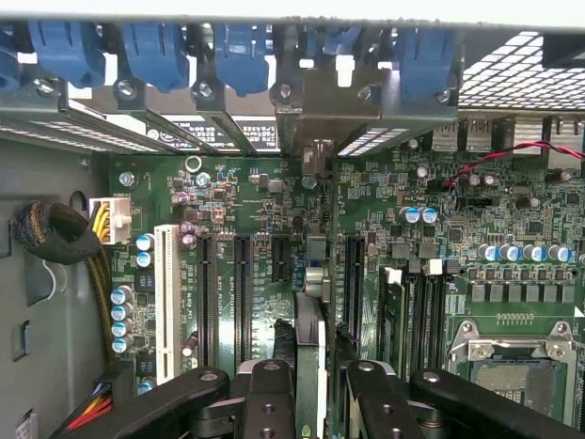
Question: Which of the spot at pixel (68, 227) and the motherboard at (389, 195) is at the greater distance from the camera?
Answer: the motherboard at (389, 195)

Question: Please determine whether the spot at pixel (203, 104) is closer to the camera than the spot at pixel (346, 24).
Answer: no

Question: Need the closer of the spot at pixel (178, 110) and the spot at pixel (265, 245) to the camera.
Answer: the spot at pixel (178, 110)

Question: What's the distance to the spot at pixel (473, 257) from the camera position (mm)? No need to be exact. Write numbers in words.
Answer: two hundred nine millimetres

